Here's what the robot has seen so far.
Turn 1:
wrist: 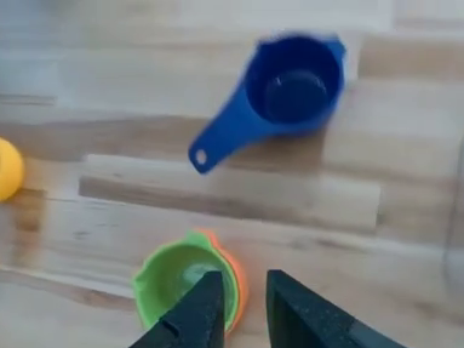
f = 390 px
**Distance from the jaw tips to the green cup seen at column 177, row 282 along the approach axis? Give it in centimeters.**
19.9 cm

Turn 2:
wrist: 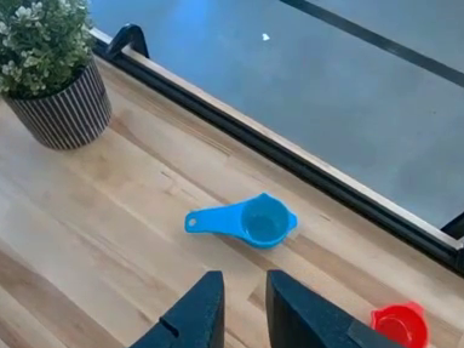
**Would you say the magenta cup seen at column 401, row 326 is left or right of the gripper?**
right

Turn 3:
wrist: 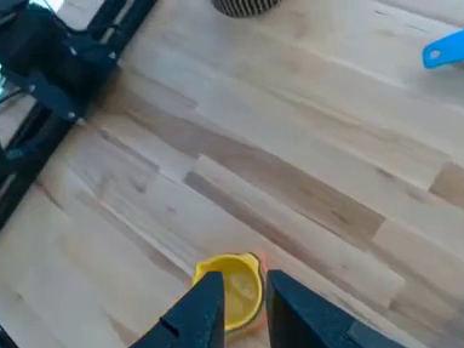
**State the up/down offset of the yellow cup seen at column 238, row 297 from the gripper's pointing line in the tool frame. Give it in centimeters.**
16.0 cm down

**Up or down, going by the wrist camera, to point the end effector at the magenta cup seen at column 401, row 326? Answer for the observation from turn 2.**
down

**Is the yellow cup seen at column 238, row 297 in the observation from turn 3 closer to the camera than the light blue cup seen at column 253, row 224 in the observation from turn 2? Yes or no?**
yes

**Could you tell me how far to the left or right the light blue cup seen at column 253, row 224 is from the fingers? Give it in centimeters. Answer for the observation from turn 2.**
4.4 cm to the right

